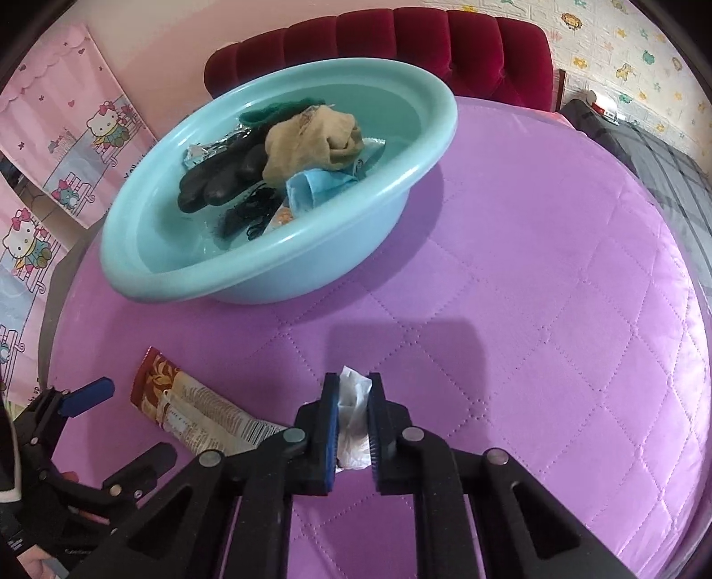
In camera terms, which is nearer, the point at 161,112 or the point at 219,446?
the point at 219,446

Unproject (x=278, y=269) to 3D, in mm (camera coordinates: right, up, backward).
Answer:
(-36, 10, -124)

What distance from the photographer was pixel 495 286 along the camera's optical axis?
16.1cm

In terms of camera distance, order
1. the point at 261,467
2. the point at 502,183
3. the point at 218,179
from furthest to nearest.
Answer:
the point at 502,183, the point at 218,179, the point at 261,467

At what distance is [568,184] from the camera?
186 mm

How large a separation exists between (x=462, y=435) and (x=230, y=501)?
0.12m

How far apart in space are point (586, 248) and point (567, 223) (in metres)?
0.03

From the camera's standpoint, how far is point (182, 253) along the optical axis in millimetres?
208

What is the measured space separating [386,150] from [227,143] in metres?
0.15

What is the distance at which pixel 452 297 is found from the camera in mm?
165

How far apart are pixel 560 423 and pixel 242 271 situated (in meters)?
0.17

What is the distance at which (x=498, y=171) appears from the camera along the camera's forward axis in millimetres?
209

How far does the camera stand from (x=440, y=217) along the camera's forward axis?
0.20 metres

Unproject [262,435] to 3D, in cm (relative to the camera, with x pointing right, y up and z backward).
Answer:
(-5.4, -8.2, -13.5)

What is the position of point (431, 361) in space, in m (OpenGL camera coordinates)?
(0.043, -0.040, -0.149)

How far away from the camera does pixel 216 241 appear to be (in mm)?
230

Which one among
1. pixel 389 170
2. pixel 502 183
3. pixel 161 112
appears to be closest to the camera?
pixel 389 170

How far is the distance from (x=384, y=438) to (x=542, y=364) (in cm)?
11.4

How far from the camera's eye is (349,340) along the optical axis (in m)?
0.17

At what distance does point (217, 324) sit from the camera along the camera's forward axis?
0.19m

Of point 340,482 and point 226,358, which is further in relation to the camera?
point 226,358

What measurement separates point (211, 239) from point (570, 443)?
0.32 meters

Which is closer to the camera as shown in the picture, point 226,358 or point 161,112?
point 226,358
